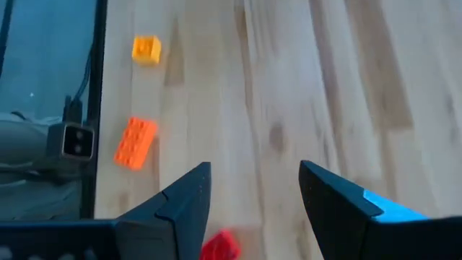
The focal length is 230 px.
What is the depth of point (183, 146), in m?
0.30
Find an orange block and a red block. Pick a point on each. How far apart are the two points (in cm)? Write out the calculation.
Orange block: pixel (140, 131), depth ≈ 29.7 cm
Red block: pixel (220, 248), depth ≈ 25.0 cm
Difference across the image ≈ 16.4 cm
Depth difference = 29.7 - 25.0 = 4.7 cm
Distance = sqrt(difference across the image^2 + depth difference^2) = sqrt(16.4^2 + 4.7^2) = 17.1 cm
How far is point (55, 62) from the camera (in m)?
0.37
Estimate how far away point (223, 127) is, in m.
0.30
